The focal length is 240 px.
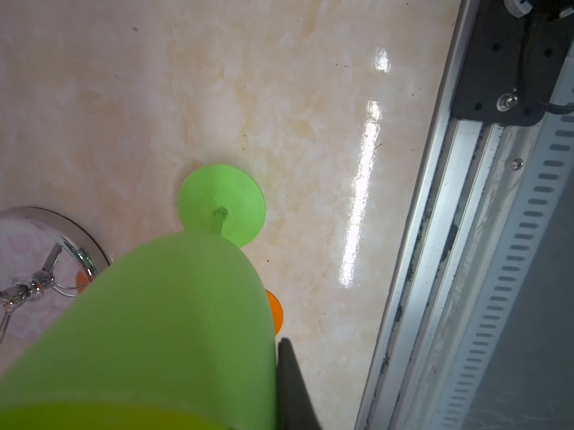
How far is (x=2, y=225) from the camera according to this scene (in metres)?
0.216

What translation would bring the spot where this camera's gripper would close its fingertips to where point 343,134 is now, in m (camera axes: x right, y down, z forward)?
(0.056, -0.119, 0.126)

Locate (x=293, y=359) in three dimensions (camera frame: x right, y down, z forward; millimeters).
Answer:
(2, 45, 80)

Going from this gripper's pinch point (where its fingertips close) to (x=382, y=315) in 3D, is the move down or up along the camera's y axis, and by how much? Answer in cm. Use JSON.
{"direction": "down", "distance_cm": 5.5}

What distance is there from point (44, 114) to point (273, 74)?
0.210 m

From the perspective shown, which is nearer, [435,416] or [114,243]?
[114,243]

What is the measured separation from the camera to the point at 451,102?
21.5 centimetres

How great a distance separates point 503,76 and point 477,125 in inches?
1.40

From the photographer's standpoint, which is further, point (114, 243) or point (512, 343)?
point (512, 343)

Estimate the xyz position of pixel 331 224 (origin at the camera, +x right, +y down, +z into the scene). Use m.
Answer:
(0.043, 0.009, 0.243)

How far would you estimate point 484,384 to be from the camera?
11.79 inches

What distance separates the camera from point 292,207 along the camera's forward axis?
0.776ft

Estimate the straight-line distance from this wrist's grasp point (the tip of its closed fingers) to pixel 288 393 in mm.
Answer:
29

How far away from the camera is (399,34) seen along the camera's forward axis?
0.200m

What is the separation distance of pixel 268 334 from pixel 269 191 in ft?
0.548

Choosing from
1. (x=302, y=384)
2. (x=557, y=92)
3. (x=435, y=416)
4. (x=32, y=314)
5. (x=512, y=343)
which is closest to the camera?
(x=302, y=384)

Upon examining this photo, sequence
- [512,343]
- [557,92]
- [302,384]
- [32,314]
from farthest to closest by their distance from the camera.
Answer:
[512,343] → [32,314] → [557,92] → [302,384]

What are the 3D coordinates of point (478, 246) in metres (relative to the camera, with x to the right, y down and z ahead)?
(0.190, 0.030, 0.252)

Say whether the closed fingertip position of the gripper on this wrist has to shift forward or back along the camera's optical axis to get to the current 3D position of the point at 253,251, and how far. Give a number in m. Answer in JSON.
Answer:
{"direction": "forward", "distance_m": 0.154}

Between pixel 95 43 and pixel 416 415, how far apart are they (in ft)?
1.660

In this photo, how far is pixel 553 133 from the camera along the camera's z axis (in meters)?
0.224

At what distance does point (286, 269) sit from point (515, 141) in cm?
23.5

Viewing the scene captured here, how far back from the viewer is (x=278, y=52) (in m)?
0.200

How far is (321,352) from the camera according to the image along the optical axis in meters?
0.287

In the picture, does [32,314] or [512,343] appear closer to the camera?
[32,314]

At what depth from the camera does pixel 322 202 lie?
9.30 inches

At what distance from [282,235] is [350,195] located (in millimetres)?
76
